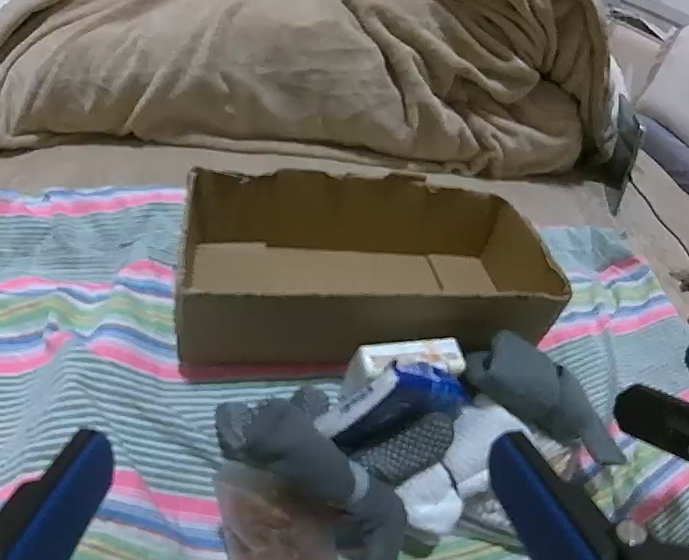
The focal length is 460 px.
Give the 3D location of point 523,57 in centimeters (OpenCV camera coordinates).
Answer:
(26.0, -31.6, 55.4)

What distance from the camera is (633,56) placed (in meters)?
1.356

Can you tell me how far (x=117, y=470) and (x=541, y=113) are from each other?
69.2cm

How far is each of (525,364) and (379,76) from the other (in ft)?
1.350

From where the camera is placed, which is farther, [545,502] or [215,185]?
[215,185]

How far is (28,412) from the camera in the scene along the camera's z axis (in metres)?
0.209

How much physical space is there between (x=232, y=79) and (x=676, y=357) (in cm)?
56.7

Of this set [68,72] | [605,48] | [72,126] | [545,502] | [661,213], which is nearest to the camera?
[545,502]

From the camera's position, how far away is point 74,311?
0.275 meters

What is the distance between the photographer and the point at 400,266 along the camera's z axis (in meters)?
0.372

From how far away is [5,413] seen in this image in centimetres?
21.4

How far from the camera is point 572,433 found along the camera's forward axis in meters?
0.244

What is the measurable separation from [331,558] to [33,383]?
0.205m

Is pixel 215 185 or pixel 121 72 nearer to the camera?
pixel 215 185

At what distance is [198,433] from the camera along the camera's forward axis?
0.744 ft

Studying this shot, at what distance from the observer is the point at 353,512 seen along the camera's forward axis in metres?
0.192

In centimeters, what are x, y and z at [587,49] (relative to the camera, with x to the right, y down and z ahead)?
(37.5, -34.9, 55.0)

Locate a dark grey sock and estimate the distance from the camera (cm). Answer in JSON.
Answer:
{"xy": [330, 482], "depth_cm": 18.4}
